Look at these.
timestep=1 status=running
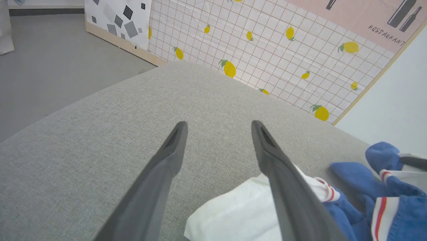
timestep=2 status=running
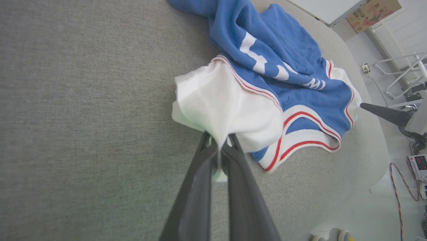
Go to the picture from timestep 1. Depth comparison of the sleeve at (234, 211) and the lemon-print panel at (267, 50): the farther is the lemon-print panel.
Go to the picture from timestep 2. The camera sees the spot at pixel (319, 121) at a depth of 25.6 cm.
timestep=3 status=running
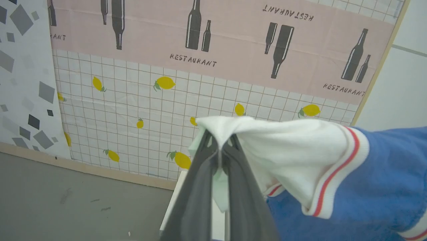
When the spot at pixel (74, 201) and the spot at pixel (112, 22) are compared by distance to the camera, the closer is the spot at pixel (112, 22).
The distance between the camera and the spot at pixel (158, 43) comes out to 57.5 cm.
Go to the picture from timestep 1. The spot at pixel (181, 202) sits 16.8 cm from the camera.
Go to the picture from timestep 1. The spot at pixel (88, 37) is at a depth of 113.7 cm.
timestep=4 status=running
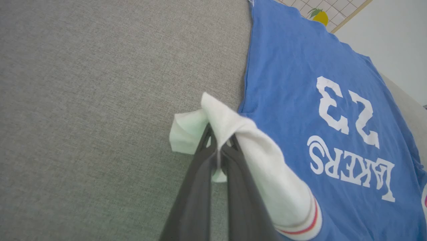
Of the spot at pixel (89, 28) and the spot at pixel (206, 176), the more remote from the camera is the spot at pixel (89, 28).
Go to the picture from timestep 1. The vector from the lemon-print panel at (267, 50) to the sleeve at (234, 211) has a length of 85.9 cm.
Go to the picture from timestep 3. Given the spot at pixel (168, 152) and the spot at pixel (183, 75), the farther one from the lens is the spot at pixel (168, 152).
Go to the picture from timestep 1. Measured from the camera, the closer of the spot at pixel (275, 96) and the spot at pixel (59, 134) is the spot at pixel (59, 134).
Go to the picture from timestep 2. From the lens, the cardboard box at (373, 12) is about 179.1 cm away.
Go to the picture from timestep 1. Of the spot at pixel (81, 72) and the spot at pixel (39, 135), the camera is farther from the spot at pixel (81, 72).
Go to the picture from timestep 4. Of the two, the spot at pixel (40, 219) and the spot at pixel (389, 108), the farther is the spot at pixel (389, 108).
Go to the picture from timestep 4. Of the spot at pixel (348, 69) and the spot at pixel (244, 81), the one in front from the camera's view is the spot at pixel (244, 81).
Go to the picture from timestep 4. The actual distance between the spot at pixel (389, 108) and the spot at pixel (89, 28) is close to 49.5 cm.
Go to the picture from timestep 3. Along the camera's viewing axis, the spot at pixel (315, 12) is 52.8 cm out.
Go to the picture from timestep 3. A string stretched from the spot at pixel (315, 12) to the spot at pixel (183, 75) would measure 49.7 cm.
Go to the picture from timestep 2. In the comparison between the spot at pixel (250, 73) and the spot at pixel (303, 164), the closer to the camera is the spot at pixel (250, 73).
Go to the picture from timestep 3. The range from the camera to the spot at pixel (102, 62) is 60.5 cm.
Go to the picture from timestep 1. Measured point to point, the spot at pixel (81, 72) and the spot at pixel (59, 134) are 86.0 cm apart.
